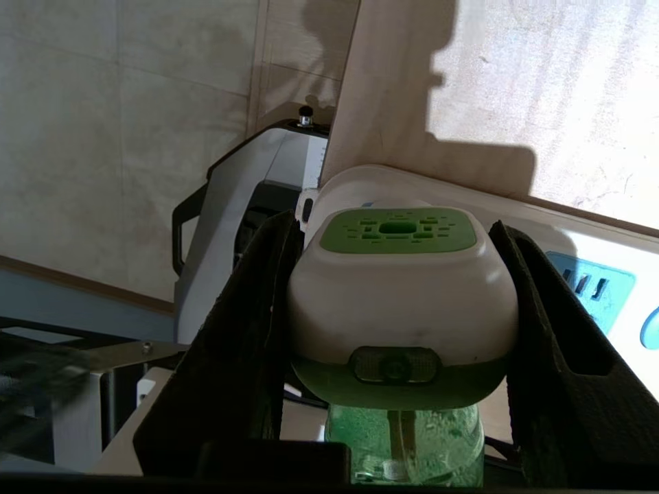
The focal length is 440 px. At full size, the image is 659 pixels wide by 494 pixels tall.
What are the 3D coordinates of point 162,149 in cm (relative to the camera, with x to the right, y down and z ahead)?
(-42.9, -25.2, 116.0)

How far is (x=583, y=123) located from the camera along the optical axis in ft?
0.547

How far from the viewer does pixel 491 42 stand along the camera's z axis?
0.160 metres

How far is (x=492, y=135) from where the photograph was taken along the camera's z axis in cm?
17.2

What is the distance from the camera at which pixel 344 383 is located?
0.285 ft

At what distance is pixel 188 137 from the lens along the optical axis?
1128 millimetres

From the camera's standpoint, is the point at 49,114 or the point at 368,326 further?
the point at 49,114

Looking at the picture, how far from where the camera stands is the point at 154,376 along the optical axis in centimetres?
44.8

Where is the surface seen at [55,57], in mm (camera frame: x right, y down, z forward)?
(-673, -468, 1120)

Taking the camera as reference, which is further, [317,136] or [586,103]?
[317,136]

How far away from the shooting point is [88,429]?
47.0 cm

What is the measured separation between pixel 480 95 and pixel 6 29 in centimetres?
136.3

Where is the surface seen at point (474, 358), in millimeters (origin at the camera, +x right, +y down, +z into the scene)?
(28, 21, 82)

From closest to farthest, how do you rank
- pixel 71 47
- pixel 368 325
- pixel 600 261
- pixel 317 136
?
pixel 368 325 → pixel 600 261 → pixel 317 136 → pixel 71 47

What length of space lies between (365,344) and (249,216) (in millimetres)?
792

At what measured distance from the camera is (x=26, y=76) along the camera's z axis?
116.6cm

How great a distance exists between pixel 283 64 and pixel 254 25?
0.330ft

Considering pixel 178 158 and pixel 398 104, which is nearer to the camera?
pixel 398 104

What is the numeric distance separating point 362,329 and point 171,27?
1128 mm

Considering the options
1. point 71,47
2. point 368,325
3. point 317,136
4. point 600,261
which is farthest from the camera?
point 71,47

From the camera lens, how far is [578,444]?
0.204ft

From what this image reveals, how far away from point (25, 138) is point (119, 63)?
39.3 centimetres

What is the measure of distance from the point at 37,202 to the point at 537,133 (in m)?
1.504
